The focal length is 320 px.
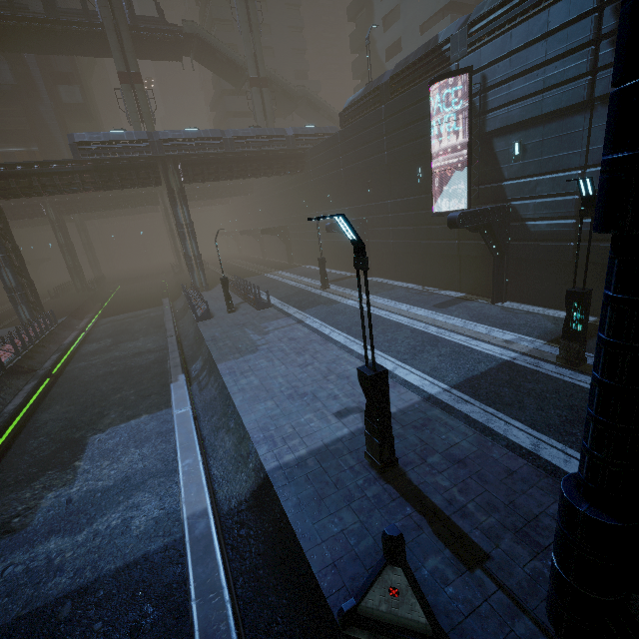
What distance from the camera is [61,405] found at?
1491cm

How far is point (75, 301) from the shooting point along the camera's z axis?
3741cm

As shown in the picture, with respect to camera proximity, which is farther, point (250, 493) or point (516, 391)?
point (516, 391)

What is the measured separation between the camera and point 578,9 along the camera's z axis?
11.5m

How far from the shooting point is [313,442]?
849 cm

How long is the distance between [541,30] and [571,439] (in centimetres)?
1535

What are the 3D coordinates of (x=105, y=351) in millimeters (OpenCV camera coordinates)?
(-14443, 2188, 21547)

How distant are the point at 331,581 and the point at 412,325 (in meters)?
11.8

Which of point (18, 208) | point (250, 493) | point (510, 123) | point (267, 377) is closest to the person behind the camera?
point (250, 493)

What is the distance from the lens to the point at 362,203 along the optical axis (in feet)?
87.1

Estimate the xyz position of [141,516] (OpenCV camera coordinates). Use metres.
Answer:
(-4.64, 5.14, 8.32)

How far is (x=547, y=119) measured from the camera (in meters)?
13.3

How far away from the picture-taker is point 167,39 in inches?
1410

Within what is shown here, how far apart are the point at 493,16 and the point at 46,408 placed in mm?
27054

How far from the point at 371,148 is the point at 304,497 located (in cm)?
2342

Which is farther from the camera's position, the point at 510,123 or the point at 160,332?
the point at 160,332

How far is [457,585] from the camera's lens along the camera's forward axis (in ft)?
16.2

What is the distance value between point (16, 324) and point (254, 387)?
30.2m

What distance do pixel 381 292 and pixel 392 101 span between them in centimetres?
1211

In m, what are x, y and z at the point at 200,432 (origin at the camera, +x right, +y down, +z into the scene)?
(-4.22, 4.01, 11.31)

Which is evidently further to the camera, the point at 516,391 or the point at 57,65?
the point at 57,65

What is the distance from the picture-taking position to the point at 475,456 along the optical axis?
7293 mm

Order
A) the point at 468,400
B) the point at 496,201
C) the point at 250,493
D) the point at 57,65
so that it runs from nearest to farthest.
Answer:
1. the point at 250,493
2. the point at 468,400
3. the point at 496,201
4. the point at 57,65
